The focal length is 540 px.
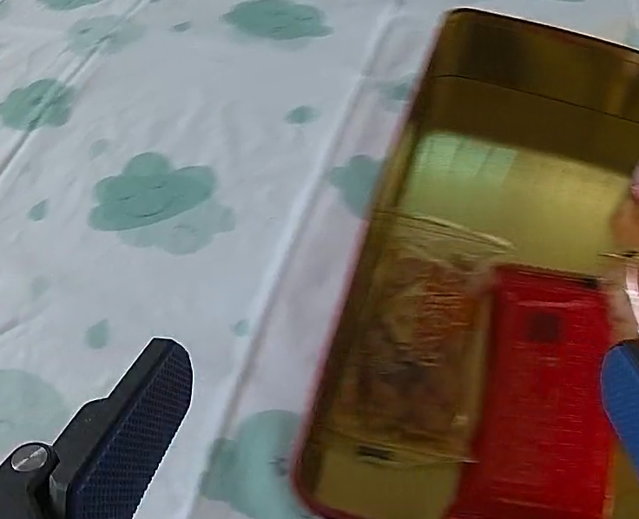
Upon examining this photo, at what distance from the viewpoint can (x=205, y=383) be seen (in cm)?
21.0

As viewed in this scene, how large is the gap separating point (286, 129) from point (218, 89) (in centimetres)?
5.3

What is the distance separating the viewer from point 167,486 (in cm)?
19.0

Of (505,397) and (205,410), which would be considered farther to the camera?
(205,410)

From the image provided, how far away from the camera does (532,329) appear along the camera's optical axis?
195mm

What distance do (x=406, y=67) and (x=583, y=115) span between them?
106 millimetres

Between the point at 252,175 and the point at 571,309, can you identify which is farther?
the point at 252,175

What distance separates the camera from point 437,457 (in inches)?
7.04

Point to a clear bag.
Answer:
(418, 344)

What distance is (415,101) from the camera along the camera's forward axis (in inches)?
8.45

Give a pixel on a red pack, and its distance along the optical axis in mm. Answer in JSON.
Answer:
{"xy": [544, 414], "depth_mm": 178}

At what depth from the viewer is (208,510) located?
18.5 cm

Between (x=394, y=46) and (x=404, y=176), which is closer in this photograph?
(x=404, y=176)

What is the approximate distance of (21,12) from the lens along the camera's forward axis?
35.4cm

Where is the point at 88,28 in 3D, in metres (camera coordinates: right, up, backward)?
(-0.170, 0.157, -0.331)

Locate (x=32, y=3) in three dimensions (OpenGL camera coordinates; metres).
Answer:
(-0.245, 0.197, -0.358)

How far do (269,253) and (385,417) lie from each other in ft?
0.297

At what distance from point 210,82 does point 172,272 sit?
0.400ft

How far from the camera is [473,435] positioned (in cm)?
17.8
